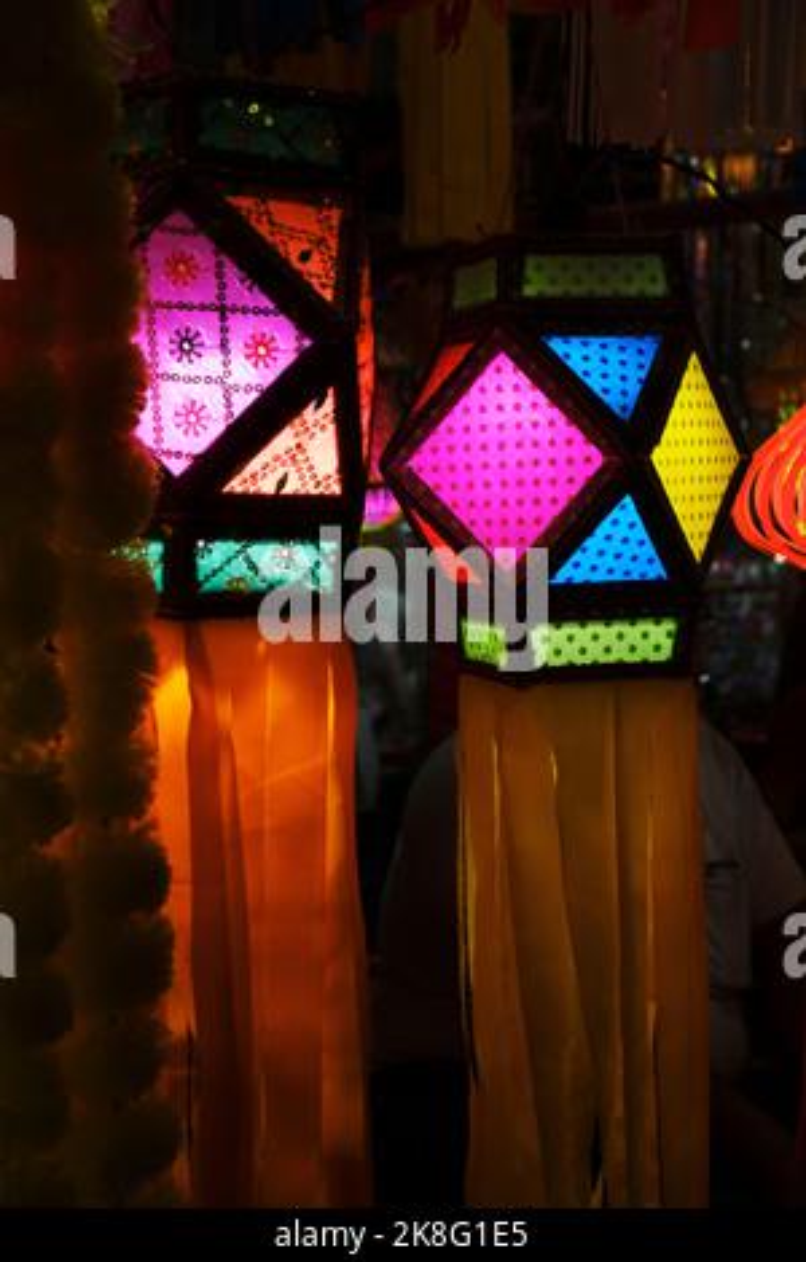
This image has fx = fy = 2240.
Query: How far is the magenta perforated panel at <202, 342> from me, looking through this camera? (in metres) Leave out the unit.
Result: 1.286
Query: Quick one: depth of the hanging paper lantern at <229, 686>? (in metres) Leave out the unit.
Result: 1.344
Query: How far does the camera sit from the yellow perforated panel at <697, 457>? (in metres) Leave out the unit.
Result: 1.339
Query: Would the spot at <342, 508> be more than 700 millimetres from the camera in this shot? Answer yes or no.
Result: yes
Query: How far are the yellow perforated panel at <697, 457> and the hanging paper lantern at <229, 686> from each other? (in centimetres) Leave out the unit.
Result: 31.1
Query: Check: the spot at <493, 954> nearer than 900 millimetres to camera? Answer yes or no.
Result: no
